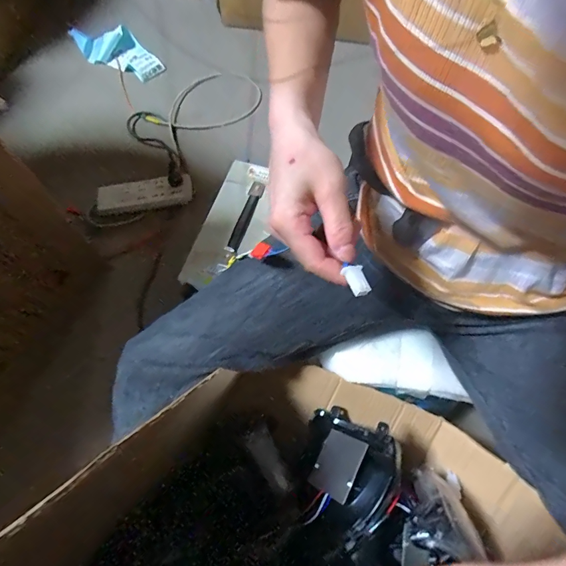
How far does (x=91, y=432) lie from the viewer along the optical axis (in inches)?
35.68

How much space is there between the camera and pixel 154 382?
0.413 metres

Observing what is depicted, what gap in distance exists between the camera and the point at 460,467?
1.633 feet

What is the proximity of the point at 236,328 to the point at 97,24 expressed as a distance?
50.67 inches

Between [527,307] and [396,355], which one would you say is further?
[396,355]

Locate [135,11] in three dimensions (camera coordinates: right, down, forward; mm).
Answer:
(-478, -877, 1233)

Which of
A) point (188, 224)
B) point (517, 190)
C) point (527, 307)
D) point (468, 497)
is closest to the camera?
point (517, 190)

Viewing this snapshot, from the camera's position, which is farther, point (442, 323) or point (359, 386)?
point (359, 386)

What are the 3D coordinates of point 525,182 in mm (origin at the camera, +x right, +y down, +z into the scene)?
(159, -66, 250)

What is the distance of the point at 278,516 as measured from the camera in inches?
18.43

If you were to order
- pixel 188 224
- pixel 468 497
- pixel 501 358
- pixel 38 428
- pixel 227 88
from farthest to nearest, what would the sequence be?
pixel 227 88, pixel 188 224, pixel 38 428, pixel 468 497, pixel 501 358

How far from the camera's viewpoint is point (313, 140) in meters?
0.244

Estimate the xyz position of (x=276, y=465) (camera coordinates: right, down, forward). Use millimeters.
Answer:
(-9, 235, 492)

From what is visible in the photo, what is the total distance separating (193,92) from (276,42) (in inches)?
36.86

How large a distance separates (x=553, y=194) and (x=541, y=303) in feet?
0.536

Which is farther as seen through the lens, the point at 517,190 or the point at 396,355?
the point at 396,355

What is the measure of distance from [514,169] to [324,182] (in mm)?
126

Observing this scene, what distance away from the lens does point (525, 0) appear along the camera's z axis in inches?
7.21

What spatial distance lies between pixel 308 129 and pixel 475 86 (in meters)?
0.113

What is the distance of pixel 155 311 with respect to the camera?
3.184 feet

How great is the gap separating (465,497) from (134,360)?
1.466ft

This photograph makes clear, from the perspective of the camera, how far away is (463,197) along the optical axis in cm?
29.7

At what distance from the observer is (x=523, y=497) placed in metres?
0.463
